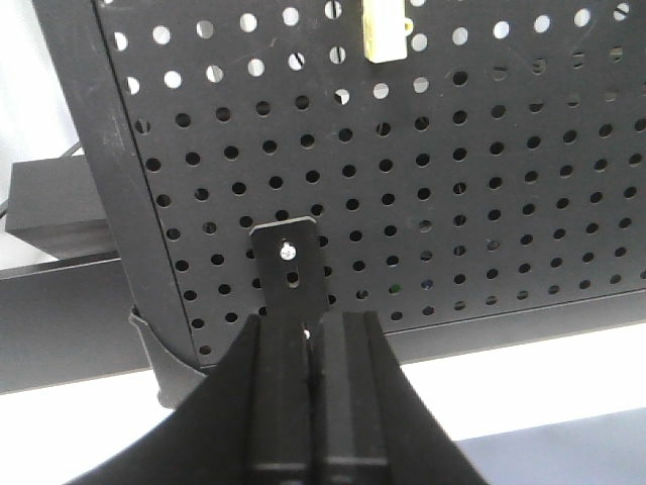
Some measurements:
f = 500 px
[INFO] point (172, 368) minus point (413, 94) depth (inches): 1.7
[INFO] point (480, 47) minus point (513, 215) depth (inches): -1.2
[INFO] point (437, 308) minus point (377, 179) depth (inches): 1.3
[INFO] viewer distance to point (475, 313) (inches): 9.7
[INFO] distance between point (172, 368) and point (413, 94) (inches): 6.6
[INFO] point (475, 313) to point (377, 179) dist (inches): 3.5
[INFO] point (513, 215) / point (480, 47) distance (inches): 3.0
